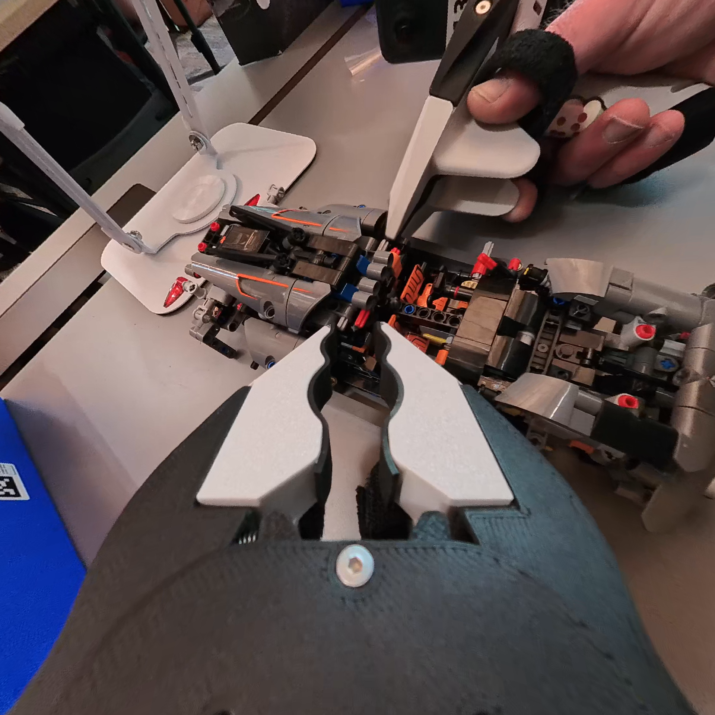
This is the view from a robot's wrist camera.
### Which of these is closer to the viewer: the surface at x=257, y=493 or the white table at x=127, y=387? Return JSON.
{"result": "surface at x=257, y=493"}

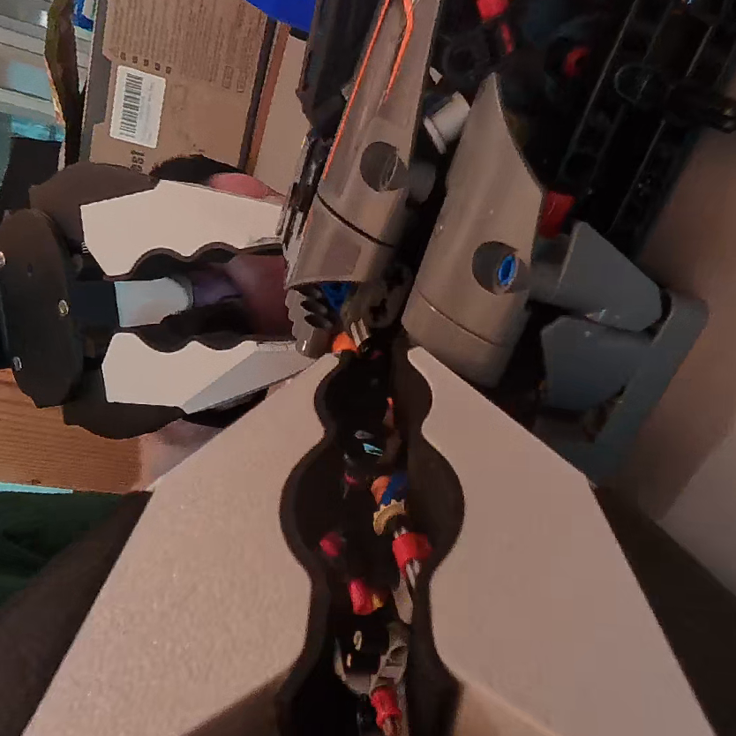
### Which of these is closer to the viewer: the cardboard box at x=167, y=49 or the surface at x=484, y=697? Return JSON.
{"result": "surface at x=484, y=697"}

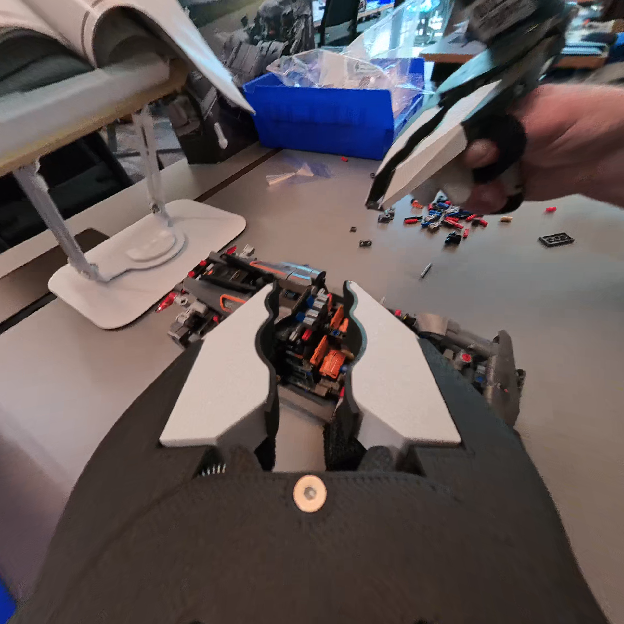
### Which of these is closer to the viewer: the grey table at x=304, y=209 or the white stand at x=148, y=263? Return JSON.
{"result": "white stand"}

